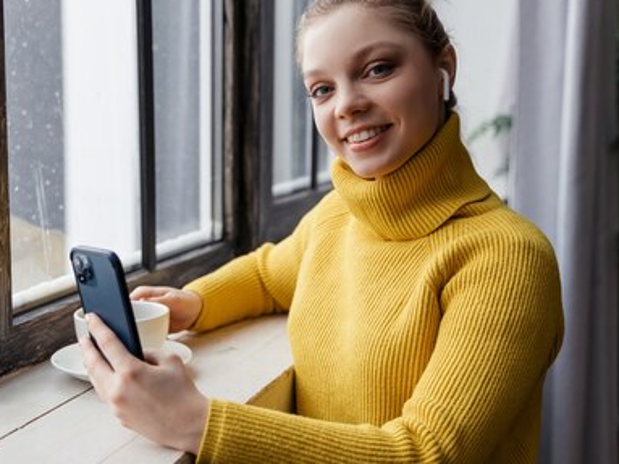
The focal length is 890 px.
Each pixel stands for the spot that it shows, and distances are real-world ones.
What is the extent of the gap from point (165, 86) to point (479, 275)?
748 mm

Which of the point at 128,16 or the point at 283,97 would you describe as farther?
the point at 283,97

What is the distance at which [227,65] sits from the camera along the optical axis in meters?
1.55

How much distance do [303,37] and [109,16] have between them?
38 centimetres

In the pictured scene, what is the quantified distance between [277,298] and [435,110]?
45 cm

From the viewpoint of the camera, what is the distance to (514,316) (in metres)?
0.85

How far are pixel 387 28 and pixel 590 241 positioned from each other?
909mm

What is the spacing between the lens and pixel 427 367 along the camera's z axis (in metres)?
0.86

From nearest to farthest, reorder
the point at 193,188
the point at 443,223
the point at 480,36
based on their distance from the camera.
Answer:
the point at 443,223, the point at 193,188, the point at 480,36

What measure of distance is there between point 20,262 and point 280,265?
376mm

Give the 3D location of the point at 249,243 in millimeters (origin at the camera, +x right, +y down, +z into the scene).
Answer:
(-110, 21, 1620)

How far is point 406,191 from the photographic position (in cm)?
99

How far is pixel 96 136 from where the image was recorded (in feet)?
4.16

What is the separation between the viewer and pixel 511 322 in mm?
844

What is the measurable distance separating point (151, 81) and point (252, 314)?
1.25 ft

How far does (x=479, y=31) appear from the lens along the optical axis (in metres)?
2.75

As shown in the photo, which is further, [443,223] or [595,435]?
[595,435]

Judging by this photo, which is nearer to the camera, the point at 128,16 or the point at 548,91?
the point at 128,16

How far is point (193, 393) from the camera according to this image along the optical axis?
2.65 feet

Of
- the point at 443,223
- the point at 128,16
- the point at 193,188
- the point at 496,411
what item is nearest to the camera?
the point at 496,411

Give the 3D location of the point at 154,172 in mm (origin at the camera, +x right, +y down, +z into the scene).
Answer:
(-236, -91, 1338)

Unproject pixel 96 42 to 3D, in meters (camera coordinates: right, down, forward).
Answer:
(-0.30, -0.27, 1.25)

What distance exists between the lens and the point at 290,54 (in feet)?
6.41
